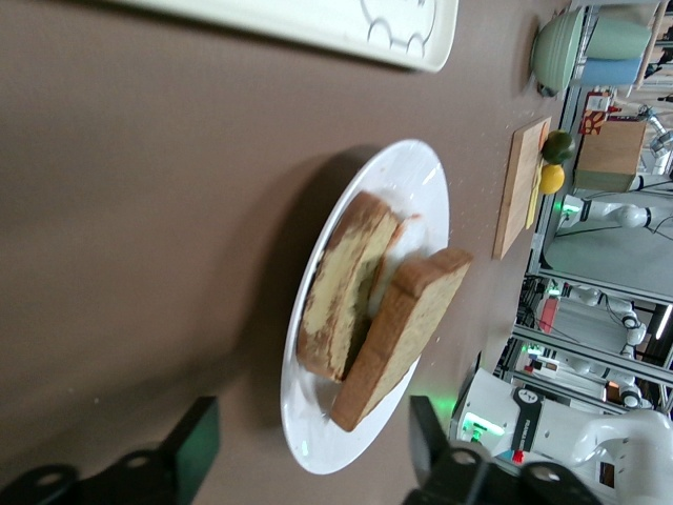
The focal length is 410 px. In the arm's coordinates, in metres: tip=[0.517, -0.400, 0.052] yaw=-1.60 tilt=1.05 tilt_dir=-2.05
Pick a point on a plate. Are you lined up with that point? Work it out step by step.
Plate: at (405, 174)
Spot straight below the gripper: (214, 360)
Offset right in the picture: about 0.153 m
Offset up in the picture: about 0.056 m
Picture right, in the arm's axes = (cos(yaw), sin(yaw)) = (cos(-1.60), sin(-1.60)) = (-0.029, -1.000)
Picture up, in the arm's axes = (-sin(yaw), cos(yaw)) = (1.000, -0.029)
Move = offset right * picture right + offset up * picture up = 0.153 * (-0.029, -1.000) + 0.056 * (1.000, -0.029) = (0.052, -0.155) m
Goal = tip + move = (0.517, -0.400) + (0.052, -0.155) = (0.569, -0.555) m
Distance to move = sqrt(0.052^2 + (-0.155)^2) = 0.163 m
Lined up (within 0.02 m)? 0.163 >= 0.02, so no
